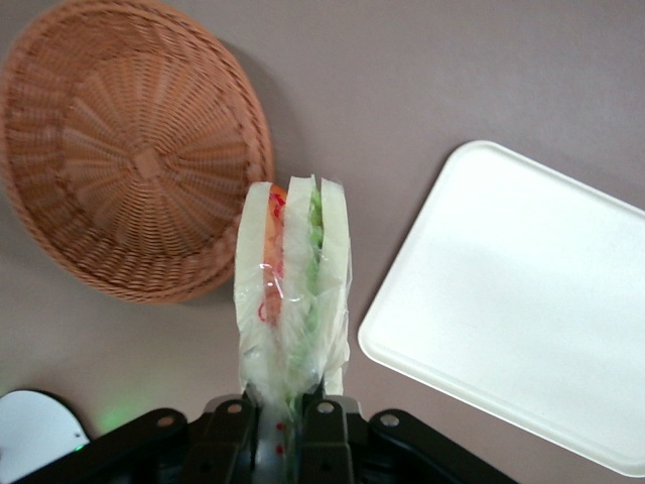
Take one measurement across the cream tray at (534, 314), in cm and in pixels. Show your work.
Real size ~ 27.2 cm
Edge pixels: (495, 416), (598, 191)
Size in pixels = sqrt((598 - 495)**2 + (416 - 191)**2) = 247 px
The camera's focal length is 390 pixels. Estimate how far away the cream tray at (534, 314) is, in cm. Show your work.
Distance = focal length * real size / size in pixels = 390 * 27.2 / 247 = 42.9 cm
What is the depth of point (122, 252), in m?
0.451
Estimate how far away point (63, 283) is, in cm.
49.9
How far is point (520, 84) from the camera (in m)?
0.357
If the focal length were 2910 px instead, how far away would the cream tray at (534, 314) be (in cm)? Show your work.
Distance = focal length * real size / size in pixels = 2910 * 27.2 / 247 = 320.5 cm
